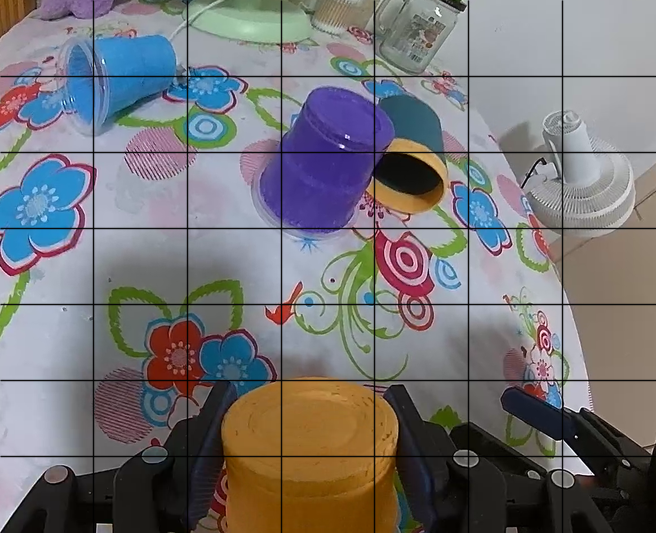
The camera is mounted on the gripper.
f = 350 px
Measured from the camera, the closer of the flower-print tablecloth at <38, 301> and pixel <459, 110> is the flower-print tablecloth at <38, 301>.
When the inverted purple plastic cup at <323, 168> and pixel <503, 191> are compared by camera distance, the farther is pixel <503, 191>.
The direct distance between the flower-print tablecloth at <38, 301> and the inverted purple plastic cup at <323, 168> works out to 176 millimeters.
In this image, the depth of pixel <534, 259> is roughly 331 millimeters.
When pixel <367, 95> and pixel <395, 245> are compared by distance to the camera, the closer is pixel <395, 245>.
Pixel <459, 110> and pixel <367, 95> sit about 174 millimeters from each other.
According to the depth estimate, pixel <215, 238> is 201 millimeters from the camera.
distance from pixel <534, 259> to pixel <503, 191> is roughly 92 millimeters
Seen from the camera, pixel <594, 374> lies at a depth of 948 millimeters.
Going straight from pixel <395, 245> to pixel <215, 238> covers 129 millimeters.
